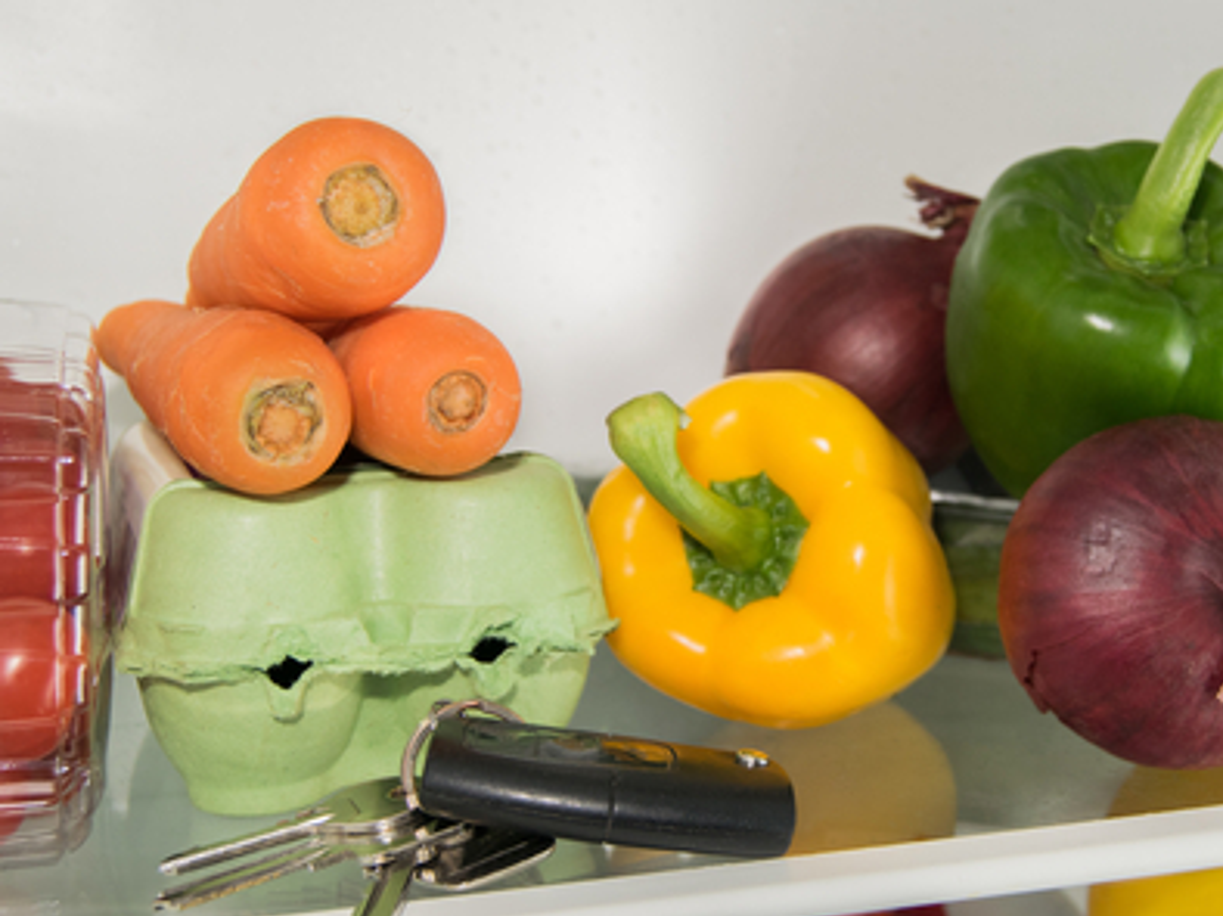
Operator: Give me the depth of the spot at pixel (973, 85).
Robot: Around 57.7 centimeters
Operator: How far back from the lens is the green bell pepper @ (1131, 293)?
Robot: Around 42.4 centimeters
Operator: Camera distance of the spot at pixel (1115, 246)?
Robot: Around 44.6 centimeters
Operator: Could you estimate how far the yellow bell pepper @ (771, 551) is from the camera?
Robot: Around 43.3 centimeters
